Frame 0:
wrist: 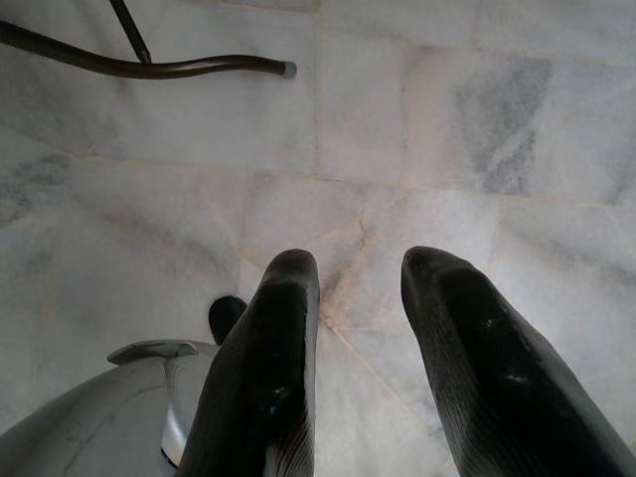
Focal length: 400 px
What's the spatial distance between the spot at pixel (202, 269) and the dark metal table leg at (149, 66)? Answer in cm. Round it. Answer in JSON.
{"estimate_cm": 31}
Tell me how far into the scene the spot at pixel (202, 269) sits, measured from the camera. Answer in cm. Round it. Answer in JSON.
{"estimate_cm": 66}
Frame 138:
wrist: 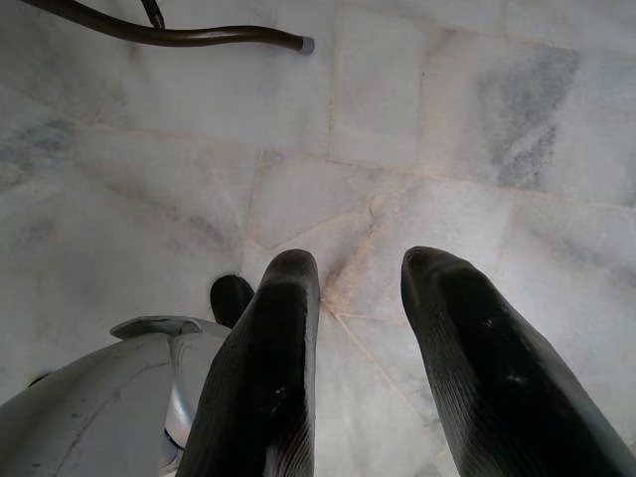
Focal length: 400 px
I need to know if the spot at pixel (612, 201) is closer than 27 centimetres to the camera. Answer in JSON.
{"estimate": false}
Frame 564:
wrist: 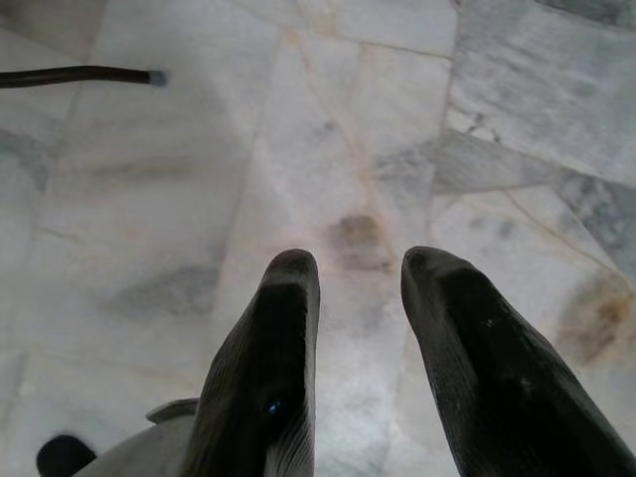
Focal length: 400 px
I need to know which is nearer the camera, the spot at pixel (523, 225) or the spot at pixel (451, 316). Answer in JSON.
{"estimate": "spot at pixel (451, 316)"}
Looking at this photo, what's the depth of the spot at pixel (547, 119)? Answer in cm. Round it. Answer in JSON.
{"estimate_cm": 74}
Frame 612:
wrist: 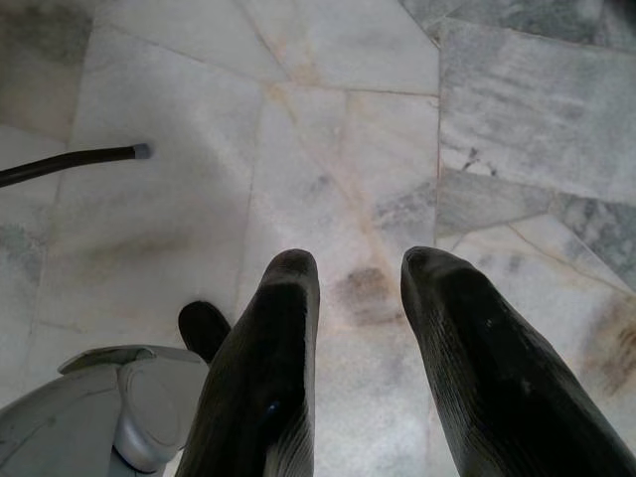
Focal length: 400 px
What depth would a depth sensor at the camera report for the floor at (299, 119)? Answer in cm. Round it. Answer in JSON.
{"estimate_cm": 72}
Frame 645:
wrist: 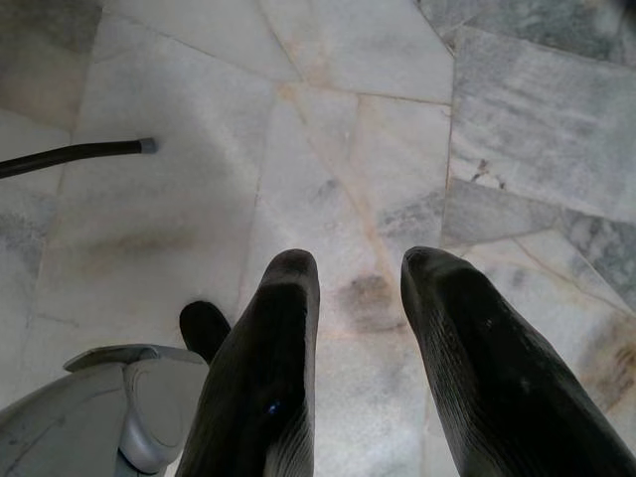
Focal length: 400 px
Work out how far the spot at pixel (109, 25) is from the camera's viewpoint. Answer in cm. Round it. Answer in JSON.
{"estimate_cm": 72}
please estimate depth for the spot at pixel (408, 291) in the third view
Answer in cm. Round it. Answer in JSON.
{"estimate_cm": 9}
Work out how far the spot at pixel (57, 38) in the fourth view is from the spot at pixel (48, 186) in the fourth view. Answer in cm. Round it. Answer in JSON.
{"estimate_cm": 30}
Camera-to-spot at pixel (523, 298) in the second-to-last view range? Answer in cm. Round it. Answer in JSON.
{"estimate_cm": 68}
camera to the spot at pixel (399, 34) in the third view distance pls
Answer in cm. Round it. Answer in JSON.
{"estimate_cm": 75}
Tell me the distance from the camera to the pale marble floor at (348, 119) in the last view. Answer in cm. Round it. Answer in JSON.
{"estimate_cm": 71}
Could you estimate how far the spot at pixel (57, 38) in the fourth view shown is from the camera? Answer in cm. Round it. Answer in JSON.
{"estimate_cm": 75}
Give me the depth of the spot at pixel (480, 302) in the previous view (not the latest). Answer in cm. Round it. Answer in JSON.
{"estimate_cm": 7}
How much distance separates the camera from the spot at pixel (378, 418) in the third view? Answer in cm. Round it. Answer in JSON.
{"estimate_cm": 64}
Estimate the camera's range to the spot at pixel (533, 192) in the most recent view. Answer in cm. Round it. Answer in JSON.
{"estimate_cm": 71}
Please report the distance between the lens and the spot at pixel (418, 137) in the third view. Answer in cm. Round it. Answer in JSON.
{"estimate_cm": 72}
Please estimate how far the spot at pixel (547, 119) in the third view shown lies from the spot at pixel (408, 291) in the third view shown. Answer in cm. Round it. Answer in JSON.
{"estimate_cm": 80}
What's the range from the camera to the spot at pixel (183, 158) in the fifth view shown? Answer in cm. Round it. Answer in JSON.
{"estimate_cm": 69}
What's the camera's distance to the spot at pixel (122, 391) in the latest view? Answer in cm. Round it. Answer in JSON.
{"estimate_cm": 28}
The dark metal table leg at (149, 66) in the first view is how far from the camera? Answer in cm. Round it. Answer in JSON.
{"estimate_cm": 55}
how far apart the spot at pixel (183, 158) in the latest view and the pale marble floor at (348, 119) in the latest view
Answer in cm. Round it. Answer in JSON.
{"estimate_cm": 30}
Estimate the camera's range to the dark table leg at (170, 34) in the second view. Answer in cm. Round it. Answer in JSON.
{"estimate_cm": 53}
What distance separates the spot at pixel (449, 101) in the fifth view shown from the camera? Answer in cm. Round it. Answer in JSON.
{"estimate_cm": 72}
